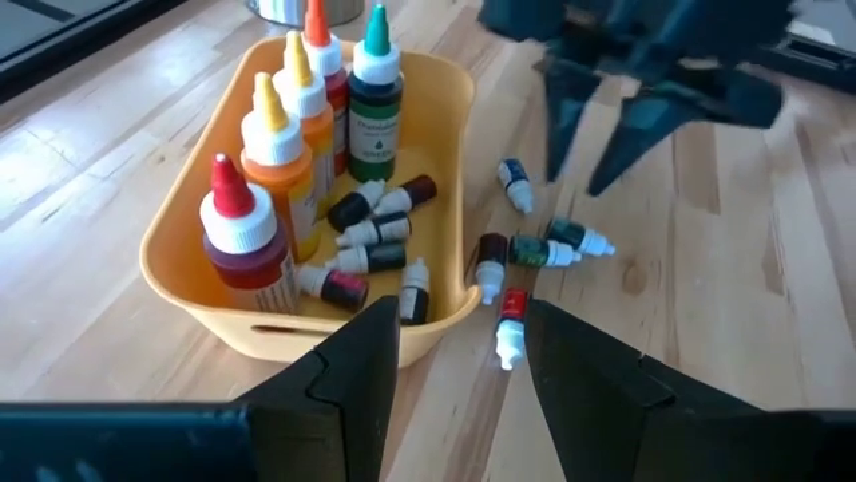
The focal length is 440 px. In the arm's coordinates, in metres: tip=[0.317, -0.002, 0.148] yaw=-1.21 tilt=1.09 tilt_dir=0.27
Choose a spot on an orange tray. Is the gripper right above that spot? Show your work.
Orange tray: pixel (443, 121)
Where the gripper would land: (402, 471)
Gap right in the picture ~ 0.012 m
Gap up in the picture ~ 0.218 m
Picture right, in the arm's axes = (cos(yaw), sin(yaw)) = (cos(-1.21), sin(-1.21)) = (0.353, -0.936)
Picture up, in the arm's axes = (-sin(yaw), cos(yaw)) = (0.936, 0.353)
Move = gap right * picture right + gap up * picture up = 0.012 * (0.353, -0.936) + 0.218 * (0.936, 0.353) = (0.208, 0.066) m
Goal = tip + move = (0.317, -0.002) + (0.208, 0.066) = (0.525, 0.064) m
Length of the move = sqrt(0.208**2 + 0.066**2) = 0.218 m
Lined up (within 0.02 m)? 0.218 >= 0.02, so no
